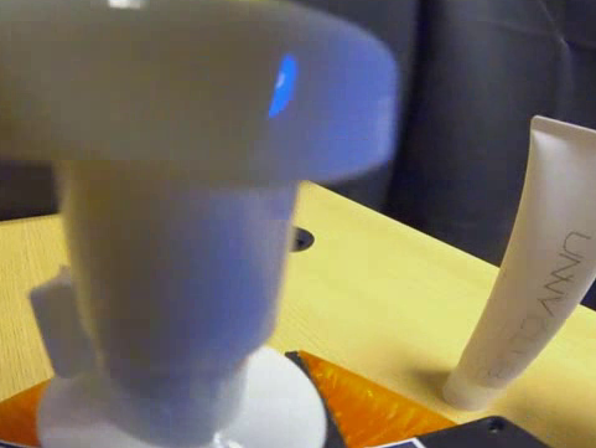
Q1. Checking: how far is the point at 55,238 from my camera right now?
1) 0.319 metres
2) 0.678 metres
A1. 1

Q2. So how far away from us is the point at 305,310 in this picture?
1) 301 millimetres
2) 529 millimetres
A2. 1

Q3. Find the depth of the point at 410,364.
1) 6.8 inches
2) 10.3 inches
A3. 2

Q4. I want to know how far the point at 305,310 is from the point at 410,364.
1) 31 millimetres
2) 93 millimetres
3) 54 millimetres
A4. 2

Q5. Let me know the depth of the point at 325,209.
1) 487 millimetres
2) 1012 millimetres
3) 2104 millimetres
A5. 1

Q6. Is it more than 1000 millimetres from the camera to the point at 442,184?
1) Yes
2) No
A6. 2

